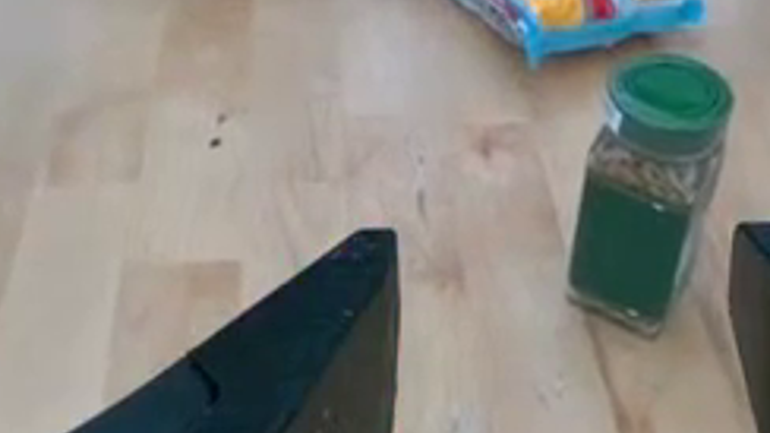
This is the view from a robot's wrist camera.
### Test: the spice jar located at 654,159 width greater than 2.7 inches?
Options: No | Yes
No

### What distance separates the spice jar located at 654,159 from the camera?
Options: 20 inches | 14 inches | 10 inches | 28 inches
14 inches

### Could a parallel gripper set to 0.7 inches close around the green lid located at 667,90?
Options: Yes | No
No

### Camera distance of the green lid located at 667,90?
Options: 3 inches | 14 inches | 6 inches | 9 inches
14 inches

